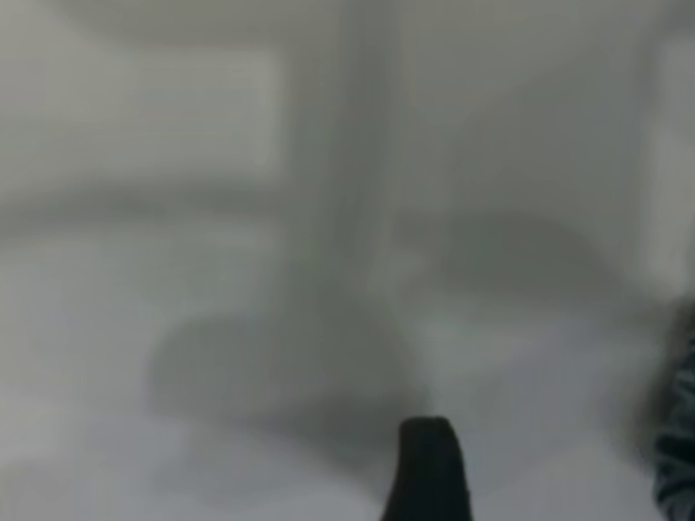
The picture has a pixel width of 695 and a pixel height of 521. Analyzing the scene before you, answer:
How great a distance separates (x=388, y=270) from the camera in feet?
0.403

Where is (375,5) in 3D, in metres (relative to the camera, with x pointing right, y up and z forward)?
(0.004, 0.033, 0.117)

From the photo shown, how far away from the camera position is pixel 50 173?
113mm

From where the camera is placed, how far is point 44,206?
113mm

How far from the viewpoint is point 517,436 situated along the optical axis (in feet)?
0.421

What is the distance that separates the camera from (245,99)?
0.117 meters

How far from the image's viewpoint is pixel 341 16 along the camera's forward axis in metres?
0.117

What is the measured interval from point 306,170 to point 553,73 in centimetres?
3.5

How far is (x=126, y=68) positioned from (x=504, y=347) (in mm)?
64

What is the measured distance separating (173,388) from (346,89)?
1.85 inches

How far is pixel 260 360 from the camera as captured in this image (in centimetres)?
12.3

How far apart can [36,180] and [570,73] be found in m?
0.071

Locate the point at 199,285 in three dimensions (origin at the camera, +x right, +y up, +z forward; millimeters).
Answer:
(-20, -3, 120)

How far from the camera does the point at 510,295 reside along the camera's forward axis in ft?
0.410

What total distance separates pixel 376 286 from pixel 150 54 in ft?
0.140

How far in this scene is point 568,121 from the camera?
121mm

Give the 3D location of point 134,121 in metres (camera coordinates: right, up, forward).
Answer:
(-0.027, 0.018, 0.114)

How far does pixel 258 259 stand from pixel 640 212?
0.053 m
